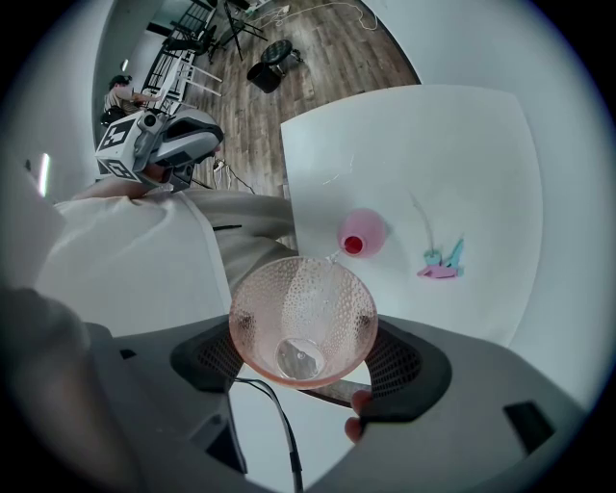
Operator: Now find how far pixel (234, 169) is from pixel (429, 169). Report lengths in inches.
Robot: It's about 71.4 inches.
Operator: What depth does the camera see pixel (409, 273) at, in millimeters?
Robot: 266 millimeters, roughly.
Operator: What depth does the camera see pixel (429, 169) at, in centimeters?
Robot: That's 20.8 centimeters.
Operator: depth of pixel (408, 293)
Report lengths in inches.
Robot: I'd say 10.8 inches.
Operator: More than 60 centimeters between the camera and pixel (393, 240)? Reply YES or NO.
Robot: NO
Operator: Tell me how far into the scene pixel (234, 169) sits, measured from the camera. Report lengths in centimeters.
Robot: Close to 148.8 centimeters.
